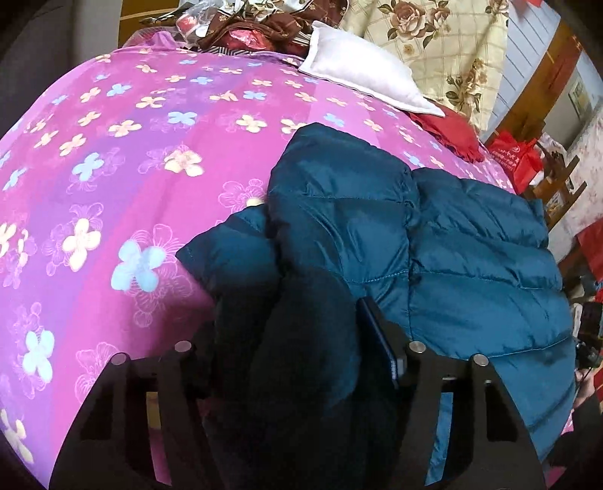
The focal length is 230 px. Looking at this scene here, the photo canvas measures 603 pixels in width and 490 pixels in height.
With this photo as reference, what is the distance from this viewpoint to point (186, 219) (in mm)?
151

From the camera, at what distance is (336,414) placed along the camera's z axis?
6.3 centimetres

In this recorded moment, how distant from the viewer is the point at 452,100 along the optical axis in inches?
27.51

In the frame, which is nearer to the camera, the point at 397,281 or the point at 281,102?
the point at 397,281

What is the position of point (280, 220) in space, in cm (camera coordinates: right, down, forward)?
(-1.1, -1.7, 14.0)

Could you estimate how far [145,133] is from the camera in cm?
18.6

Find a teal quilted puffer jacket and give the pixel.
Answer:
(433, 241)

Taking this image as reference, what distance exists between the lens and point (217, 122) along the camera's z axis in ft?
0.75

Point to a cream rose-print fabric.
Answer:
[433,42]

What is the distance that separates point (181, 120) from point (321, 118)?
0.20 metres

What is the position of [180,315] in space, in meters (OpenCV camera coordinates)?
(-0.068, 0.039, 0.117)

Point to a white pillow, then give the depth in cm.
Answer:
(362, 72), 48.5 cm

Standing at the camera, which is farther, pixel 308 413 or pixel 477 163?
pixel 477 163

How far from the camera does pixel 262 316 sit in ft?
0.34

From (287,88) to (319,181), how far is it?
305mm

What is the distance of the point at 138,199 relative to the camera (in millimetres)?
145

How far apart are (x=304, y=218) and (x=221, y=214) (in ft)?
0.21

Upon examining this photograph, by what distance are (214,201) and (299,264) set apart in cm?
9.2

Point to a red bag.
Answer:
(516, 158)

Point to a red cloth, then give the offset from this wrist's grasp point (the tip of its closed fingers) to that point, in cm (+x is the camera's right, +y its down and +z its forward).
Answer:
(449, 132), offset (43.1, -36.9, 37.6)

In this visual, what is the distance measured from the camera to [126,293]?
0.11m

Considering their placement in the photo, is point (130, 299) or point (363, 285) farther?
point (363, 285)
